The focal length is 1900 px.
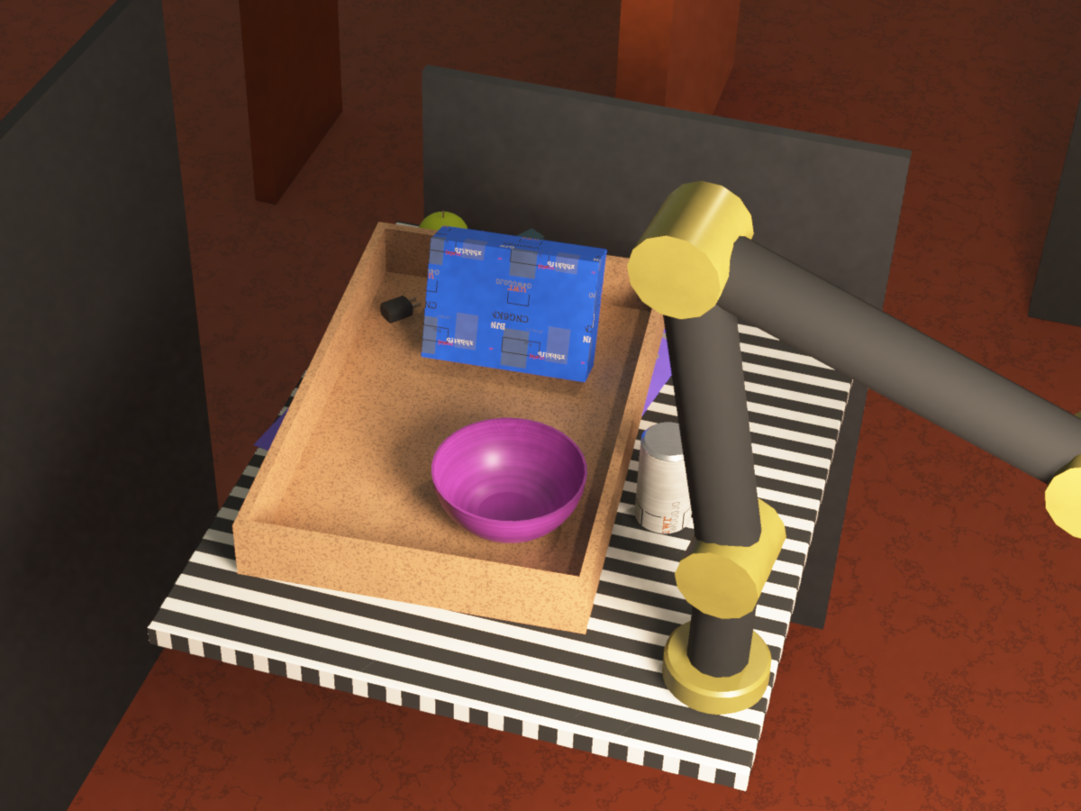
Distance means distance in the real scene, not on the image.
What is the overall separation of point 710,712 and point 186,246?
1221mm

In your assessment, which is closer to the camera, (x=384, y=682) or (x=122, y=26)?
(x=384, y=682)

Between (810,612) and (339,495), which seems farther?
(810,612)

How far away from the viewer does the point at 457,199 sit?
2802 millimetres

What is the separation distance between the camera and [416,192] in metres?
4.084

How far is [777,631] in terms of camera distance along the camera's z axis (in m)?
2.098

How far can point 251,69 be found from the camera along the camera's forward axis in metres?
3.827

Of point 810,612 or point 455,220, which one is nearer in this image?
point 455,220

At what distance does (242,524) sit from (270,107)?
1948 mm

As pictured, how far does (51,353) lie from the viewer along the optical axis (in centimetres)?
246.6

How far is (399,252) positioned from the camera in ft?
8.371

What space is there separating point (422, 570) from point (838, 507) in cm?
107.3

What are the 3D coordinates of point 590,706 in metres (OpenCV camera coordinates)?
(0.053, 0.318, 2.008)

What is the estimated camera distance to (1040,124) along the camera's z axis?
4367 millimetres

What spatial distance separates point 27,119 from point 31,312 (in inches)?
9.99

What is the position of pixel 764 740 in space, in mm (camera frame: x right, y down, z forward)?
(350, 523, 2962)

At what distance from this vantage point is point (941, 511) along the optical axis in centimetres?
337.0
